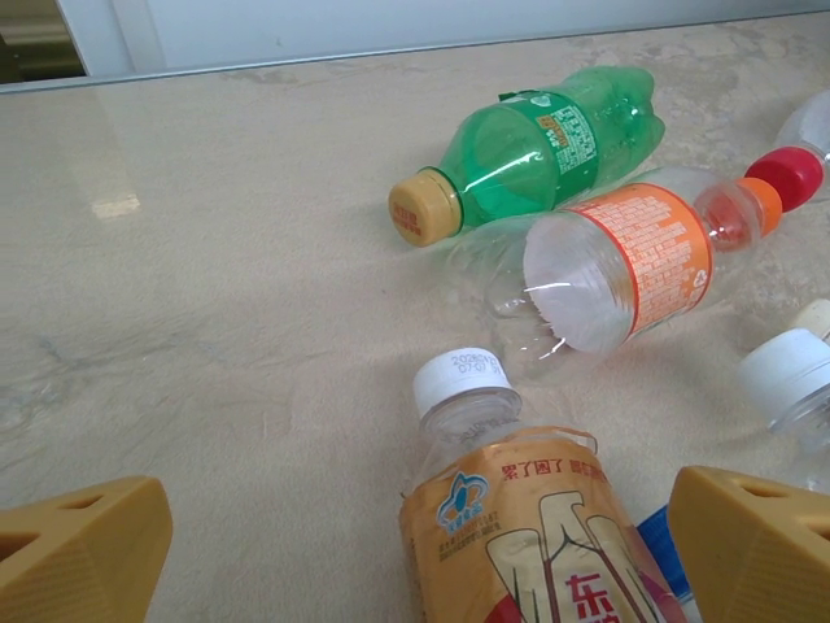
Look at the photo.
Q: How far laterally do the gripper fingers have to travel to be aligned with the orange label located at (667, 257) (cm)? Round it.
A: right: 9 cm
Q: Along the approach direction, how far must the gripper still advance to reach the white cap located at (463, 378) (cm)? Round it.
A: about 6 cm
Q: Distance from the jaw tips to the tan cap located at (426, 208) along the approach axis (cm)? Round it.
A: about 14 cm
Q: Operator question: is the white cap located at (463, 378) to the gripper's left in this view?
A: no
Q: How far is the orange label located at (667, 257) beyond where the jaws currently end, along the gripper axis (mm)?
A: about 96 mm
